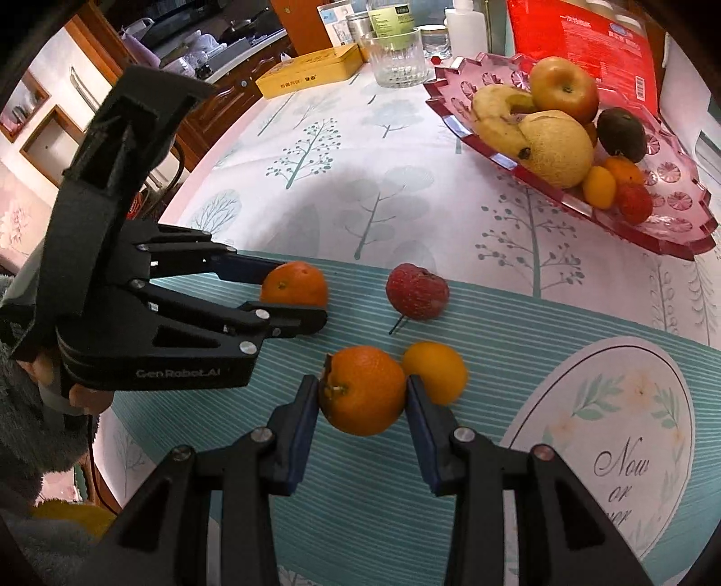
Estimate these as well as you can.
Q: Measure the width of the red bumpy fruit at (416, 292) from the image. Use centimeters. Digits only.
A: 3.6
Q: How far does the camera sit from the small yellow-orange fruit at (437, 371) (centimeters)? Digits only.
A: 12.8
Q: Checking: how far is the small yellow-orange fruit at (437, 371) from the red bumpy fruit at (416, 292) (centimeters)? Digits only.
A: 4.3
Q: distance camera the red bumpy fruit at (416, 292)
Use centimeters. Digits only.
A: 14.4
